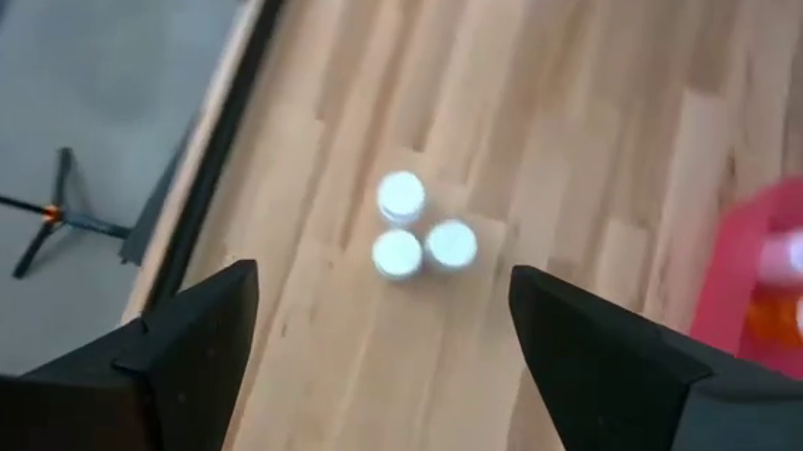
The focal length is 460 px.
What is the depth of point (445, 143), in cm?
45.2
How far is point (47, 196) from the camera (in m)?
1.400
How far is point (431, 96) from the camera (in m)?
0.464
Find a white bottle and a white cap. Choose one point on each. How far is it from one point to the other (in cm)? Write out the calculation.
White bottle: pixel (449, 239), depth ≈ 36.2 cm
White cap: pixel (395, 249), depth ≈ 36.3 cm
Offset across the image ≈ 4.3 cm
Depth offset = 36.3 - 36.2 = 0.1 cm
Total distance = sqrt(offset across the image^2 + depth offset^2) = sqrt(4.3^2 + 0.1^2) = 4.3 cm
